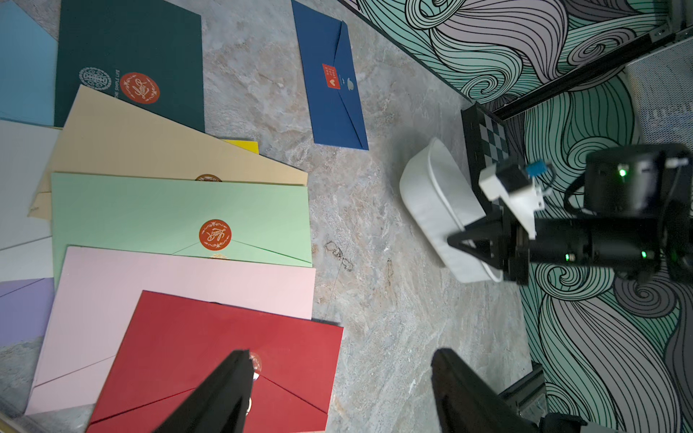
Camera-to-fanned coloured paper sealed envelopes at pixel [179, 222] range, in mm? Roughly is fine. Around 240 mm
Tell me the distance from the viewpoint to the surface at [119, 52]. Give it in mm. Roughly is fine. Around 234 mm
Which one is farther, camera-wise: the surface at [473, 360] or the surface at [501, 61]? The surface at [501, 61]
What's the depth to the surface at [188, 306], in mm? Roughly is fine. Around 234 mm
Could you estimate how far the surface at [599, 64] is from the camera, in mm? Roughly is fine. Around 632 mm
